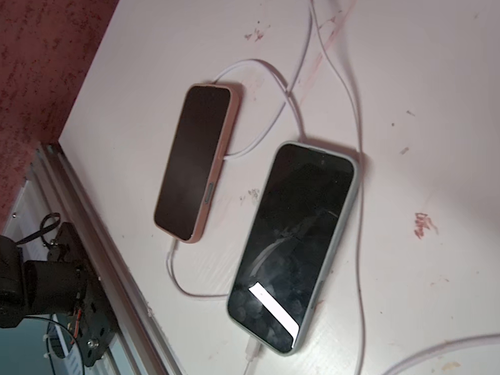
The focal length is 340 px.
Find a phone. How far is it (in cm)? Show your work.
Position in the image: (309, 194)
Edge pixels: (258, 338), (324, 149)
Span in pixels = sqrt((324 - 258)^2 + (338 - 149)^2) = 200 px
Actual span: about 14.9 cm
Depth = focal length * actual span / span in pixels = 340 * 14.9 / 200 = 25.3 cm
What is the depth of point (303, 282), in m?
0.25
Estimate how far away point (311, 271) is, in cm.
25.1
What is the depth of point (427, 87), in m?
0.23
